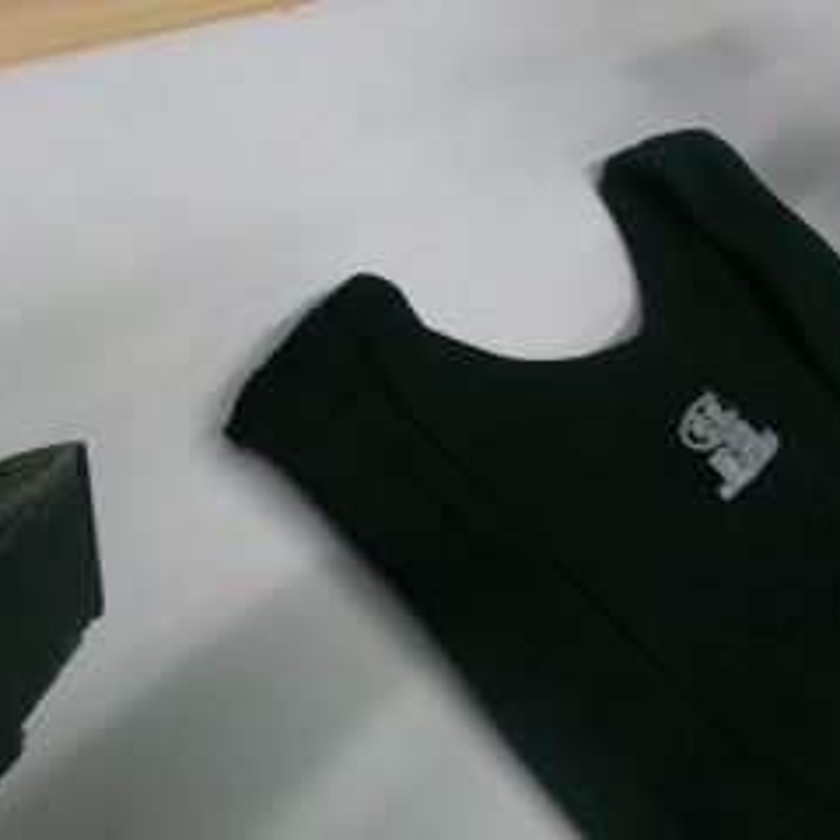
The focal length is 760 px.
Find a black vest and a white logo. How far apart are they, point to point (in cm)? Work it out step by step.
Black vest: pixel (638, 579), depth ≈ 16.7 cm
White logo: pixel (729, 439), depth ≈ 20.0 cm
Difference in the image plane ≈ 4.6 cm
Depth difference = 20.0 − 16.7 = 3.3 cm
Total distance = √(difference in the image plane² + depth difference²) = √(4.6² + 3.3²) = 5.7 cm
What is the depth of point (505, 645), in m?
0.148
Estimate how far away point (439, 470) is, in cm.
16.3
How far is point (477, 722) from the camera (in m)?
0.142
